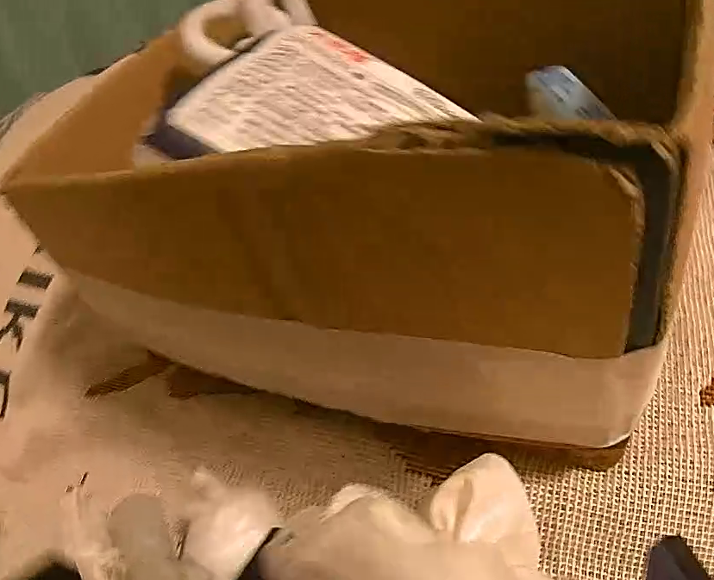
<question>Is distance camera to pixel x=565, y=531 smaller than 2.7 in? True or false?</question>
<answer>False</answer>
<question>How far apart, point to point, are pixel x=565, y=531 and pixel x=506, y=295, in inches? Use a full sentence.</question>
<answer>The distance separating pixel x=565, y=531 and pixel x=506, y=295 is roughly 3.2 in.</answer>
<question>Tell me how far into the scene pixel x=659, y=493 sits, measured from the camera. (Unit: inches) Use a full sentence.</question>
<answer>Pixel x=659, y=493 has a depth from the camera of 5.0 in.</answer>
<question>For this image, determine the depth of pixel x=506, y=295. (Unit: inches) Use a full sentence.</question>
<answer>Measured from the camera, pixel x=506, y=295 is 3.6 in away.</answer>
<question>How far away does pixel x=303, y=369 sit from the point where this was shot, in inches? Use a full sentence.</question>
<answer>Looking through the camera, pixel x=303, y=369 is about 5.6 in away.</answer>
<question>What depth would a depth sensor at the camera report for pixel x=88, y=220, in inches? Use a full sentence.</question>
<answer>The z-distance from the camera to pixel x=88, y=220 is 5.3 in.</answer>
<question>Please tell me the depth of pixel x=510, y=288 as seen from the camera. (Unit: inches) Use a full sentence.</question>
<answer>The scene depth at pixel x=510, y=288 is 3.5 in.</answer>
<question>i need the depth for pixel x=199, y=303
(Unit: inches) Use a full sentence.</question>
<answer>Pixel x=199, y=303 has a depth from the camera of 5.5 in.</answer>
